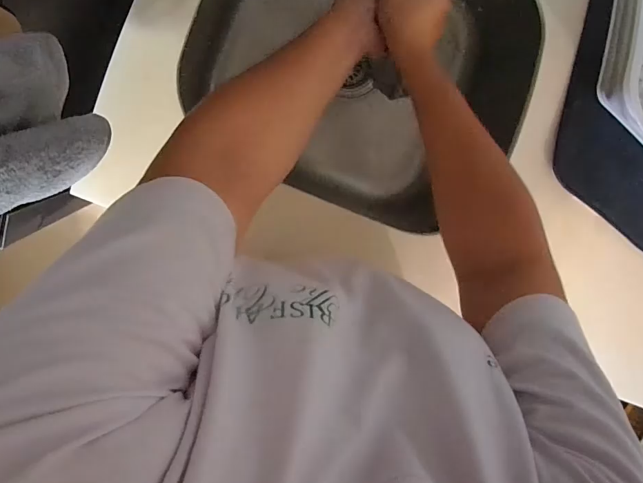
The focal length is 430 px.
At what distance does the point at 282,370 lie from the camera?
0.178 metres

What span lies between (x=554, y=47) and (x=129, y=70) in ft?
1.613

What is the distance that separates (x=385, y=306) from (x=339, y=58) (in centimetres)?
21.9

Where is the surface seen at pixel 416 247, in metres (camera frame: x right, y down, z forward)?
(0.110, 0.006, 0.483)

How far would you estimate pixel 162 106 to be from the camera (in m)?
0.393

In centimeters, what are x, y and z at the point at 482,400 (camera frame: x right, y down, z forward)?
(9.1, 8.4, 20.9)

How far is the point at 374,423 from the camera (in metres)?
0.197

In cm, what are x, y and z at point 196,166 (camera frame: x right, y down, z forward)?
(-8.4, -5.2, 27.9)

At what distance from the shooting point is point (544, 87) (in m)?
0.441

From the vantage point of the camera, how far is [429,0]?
35.0cm

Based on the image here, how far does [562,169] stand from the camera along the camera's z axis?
0.445 m

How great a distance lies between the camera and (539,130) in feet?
1.487

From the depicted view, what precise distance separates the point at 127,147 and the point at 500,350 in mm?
388

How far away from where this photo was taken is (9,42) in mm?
172

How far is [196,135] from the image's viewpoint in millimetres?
281
